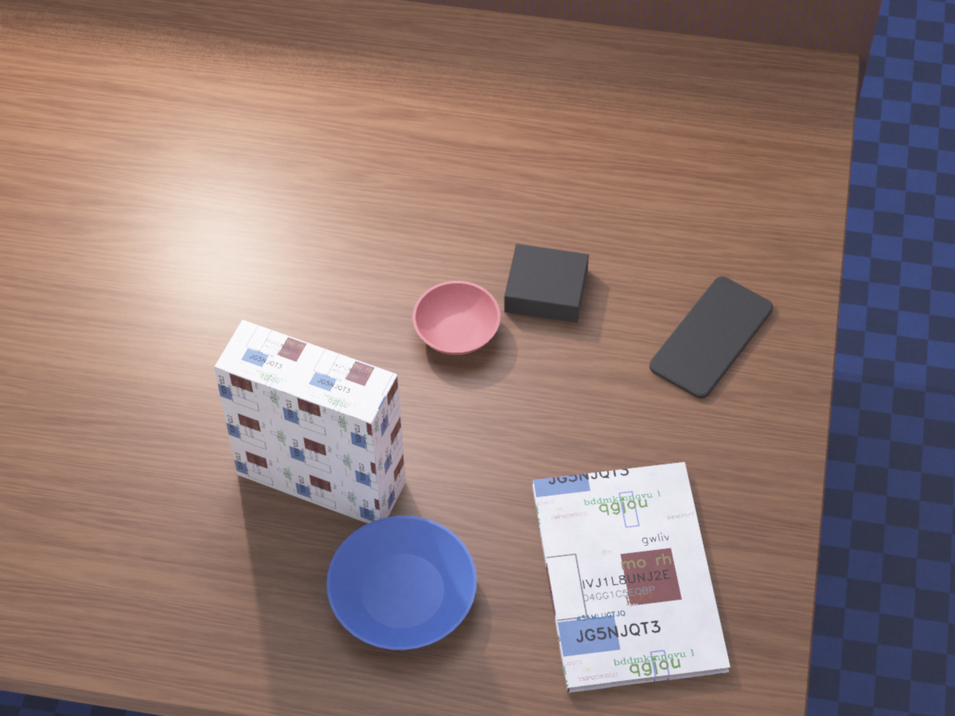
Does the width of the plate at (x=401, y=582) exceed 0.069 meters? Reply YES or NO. YES.
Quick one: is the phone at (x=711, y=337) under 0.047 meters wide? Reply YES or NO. NO.
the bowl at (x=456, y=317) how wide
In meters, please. About 0.09 meters, judging by the image.
